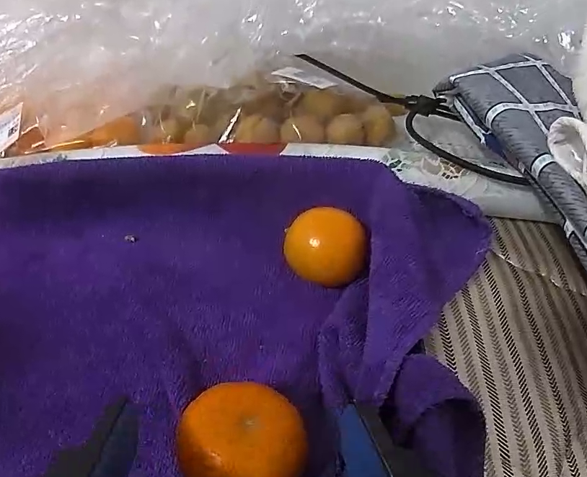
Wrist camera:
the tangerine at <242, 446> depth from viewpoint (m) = 0.11
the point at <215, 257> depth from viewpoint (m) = 0.20
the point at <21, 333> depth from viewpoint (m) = 0.16
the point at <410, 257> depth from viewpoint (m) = 0.16
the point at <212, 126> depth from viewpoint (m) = 0.26
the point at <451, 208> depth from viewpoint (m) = 0.19
